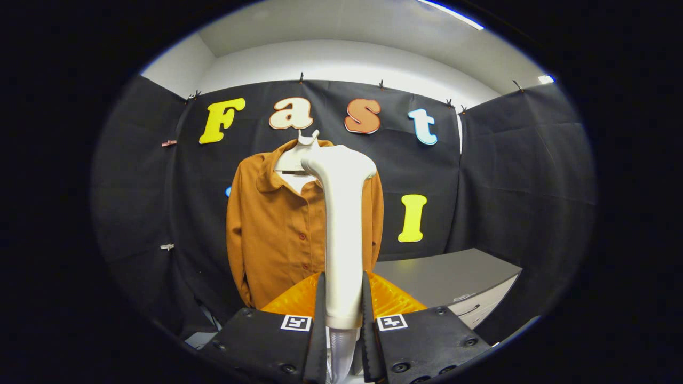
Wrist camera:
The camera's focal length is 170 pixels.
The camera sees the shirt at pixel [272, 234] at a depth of 420 mm.
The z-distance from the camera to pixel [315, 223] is 437 mm.
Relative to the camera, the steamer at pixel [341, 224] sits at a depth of 129 mm.
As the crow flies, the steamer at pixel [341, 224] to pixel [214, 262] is 1055 mm.
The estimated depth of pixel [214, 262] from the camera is 741 mm.
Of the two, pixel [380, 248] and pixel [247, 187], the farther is pixel [380, 248].
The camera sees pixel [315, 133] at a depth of 462 mm.
